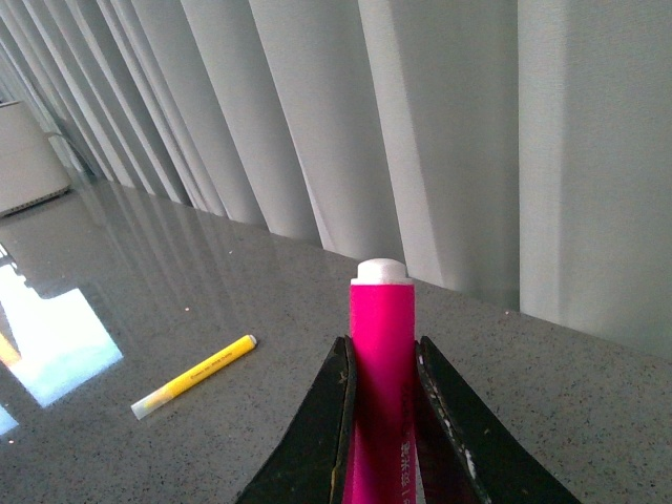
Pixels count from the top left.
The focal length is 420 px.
Operator: how far away is pixel (445, 375) from the camera in this shot
Robot: Looking through the camera, pixel (445, 375) is about 8.2 centimetres away.
Operator: how far away is pixel (616, 310) from the camera in this shot
Robot: Looking through the camera, pixel (616, 310) is about 35.0 centimetres away.
Operator: how far away is pixel (420, 144) from the camera in this shot
Robot: Looking through the camera, pixel (420, 144) is about 38.3 centimetres away.
Operator: how far away is pixel (288, 237) from the camera in this shot
Robot: Looking through the camera, pixel (288, 237) is about 67.9 centimetres away.
Operator: how far away is pixel (90, 51) from the camera in this shot
Robot: Looking through the camera, pixel (90, 51) is about 86.3 centimetres away.
